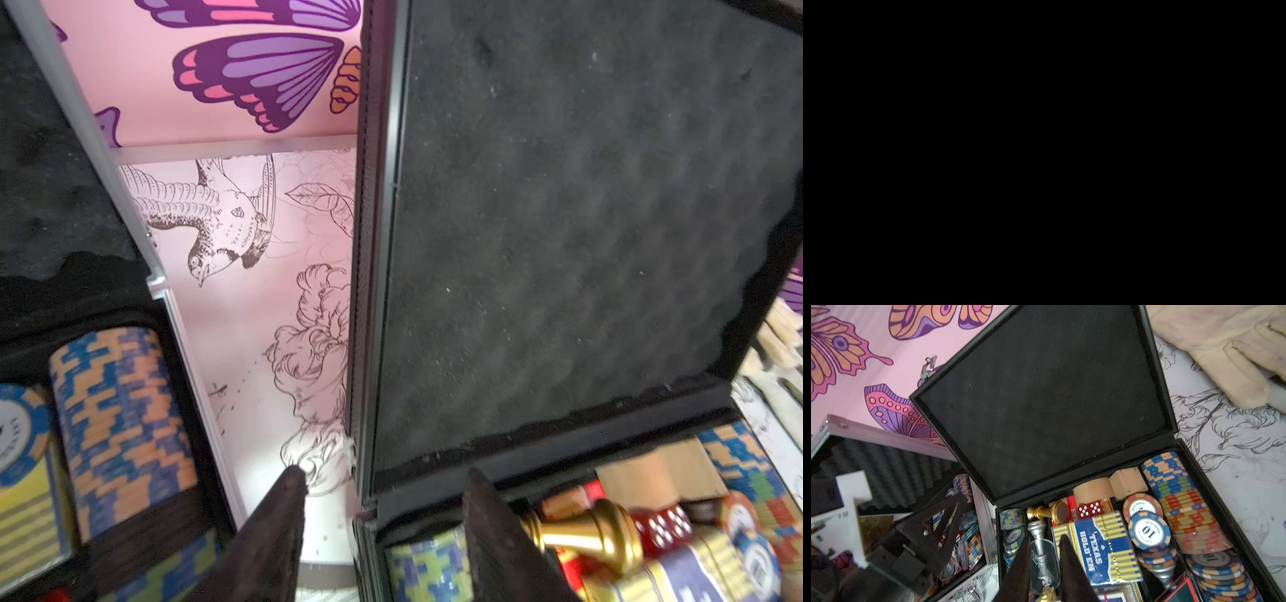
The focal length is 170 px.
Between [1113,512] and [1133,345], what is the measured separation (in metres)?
0.175

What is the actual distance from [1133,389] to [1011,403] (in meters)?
0.154

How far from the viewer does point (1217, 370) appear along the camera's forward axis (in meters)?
0.214

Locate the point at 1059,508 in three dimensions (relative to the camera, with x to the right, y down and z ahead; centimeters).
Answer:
(2.1, 7.4, 22.9)

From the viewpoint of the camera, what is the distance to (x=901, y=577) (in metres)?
0.165

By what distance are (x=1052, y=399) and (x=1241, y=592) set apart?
239 millimetres

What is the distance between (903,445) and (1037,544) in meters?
0.269

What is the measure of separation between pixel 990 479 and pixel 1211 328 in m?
0.388

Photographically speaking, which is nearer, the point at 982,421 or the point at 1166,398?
the point at 1166,398

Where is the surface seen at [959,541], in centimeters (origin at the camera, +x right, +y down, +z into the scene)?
(-16.8, 16.9, 33.1)

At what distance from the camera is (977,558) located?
0.289m

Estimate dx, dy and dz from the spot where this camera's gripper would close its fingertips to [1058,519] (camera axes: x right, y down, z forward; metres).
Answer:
(0.019, 0.036, 0.128)

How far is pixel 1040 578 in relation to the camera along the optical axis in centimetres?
22.3

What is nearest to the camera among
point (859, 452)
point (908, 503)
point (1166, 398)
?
point (1166, 398)

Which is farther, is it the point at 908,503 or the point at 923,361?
the point at 908,503

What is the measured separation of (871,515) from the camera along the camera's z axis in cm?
35.8

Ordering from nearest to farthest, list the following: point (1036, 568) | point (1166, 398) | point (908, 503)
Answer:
point (1166, 398) → point (1036, 568) → point (908, 503)

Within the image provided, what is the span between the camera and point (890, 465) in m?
0.308

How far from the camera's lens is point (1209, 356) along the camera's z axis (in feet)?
0.728

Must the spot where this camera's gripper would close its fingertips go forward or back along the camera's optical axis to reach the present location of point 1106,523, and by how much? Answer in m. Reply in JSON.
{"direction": "forward", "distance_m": 0.103}

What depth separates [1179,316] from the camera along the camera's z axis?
0.860ft

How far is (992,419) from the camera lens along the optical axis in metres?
0.242

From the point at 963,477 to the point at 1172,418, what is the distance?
0.393 metres

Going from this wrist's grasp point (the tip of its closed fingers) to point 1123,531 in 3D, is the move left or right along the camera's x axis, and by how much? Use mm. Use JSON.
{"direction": "right", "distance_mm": 89}

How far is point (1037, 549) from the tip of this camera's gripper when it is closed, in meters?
0.164

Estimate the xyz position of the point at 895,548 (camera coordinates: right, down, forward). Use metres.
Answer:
(-0.162, 0.099, 0.181)

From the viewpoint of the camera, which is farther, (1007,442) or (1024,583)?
(1007,442)
